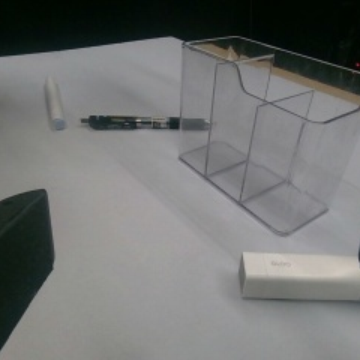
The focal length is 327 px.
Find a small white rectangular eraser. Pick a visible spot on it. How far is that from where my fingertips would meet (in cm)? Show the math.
Where the fingertips would meet: at (196, 199), depth ≈ 11.2 cm
Small white rectangular eraser: at (306, 276), depth ≈ 17.3 cm
Ahead = object depth − fingertip depth = 17.3 − 11.2 = 6.1 cm
Right of the fingertips ≈ 6.4 cm
Down from the fingertips ≈ 4.5 cm
Straight-line distance = √(ahead² + right² + down²) = √(6.1² + 6.4² + 4.5²) = 9.9 cm
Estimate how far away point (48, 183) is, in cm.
26.6
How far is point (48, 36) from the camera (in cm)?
77.8
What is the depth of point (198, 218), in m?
0.238
